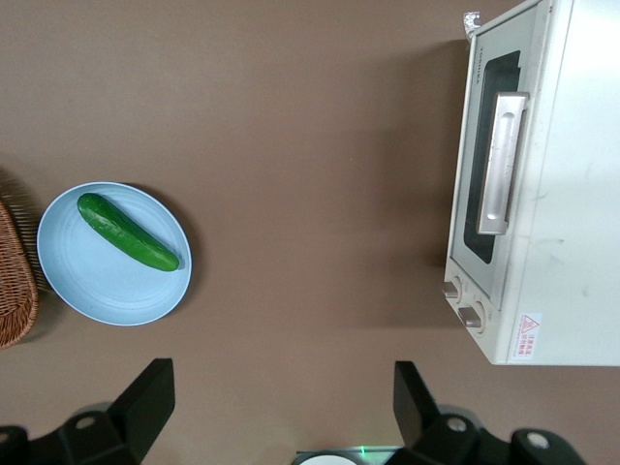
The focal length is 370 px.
**Question:** Is it the case that the point at x=332, y=264 is closer to the camera than the handle at x=501, y=163?
**Answer:** No

**Question:** distance from camera to the point at x=315, y=242?
**Answer:** About 22.3 inches

**Question:** What distance separates the point at x=319, y=213 from the camera?
**Answer:** About 21.8 inches

**Question:** Need to know how much deeper the point at x=381, y=389 is than the point at x=474, y=164.
**Answer:** About 7.2 inches

**Question:** what is distance of the point at x=449, y=426 to the camera
**Answer:** About 3.6 inches

**Question:** Camera-to-point at x=88, y=52 range?
**Answer:** About 19.2 inches

**Question:** how far apart the point at x=449, y=426 and the handle at x=501, y=163
**Answer:** About 12.3 inches

